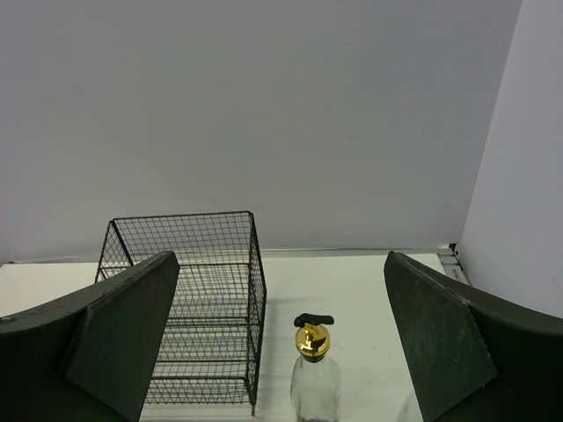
Checking: how far is the spot at pixel (148,56) from my camera right now? Report lengths in cm. Number only. -> 60.8
Please verify whether the lens is less than 90 centimeters from the spot at pixel (31,82). (yes/no) -> yes
depth of the spot at pixel (262,115)
Report lengths in cm. Number only. -> 66.1
Which is nearest the camera out of the spot at pixel (159,267) and the spot at pixel (456,200)? -> spot at pixel (159,267)
